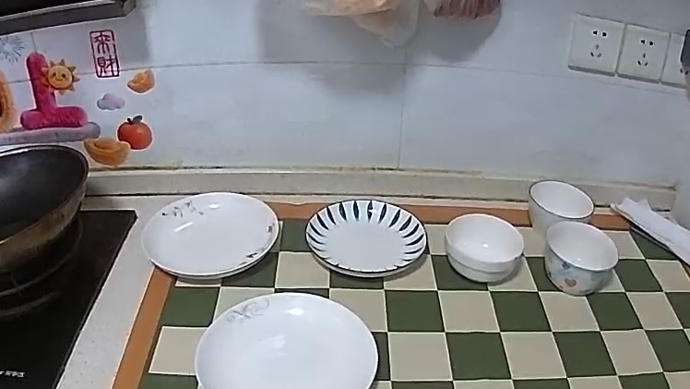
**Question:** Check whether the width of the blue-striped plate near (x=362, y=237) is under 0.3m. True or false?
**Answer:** True

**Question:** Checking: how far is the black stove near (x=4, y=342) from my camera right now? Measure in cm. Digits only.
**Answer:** 71.4

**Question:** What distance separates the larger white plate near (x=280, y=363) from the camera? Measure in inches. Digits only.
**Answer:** 26.8

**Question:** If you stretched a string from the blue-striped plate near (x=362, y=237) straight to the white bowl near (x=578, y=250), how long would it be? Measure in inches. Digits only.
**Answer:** 13.1

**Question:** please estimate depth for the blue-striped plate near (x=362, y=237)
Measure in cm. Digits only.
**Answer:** 86.6

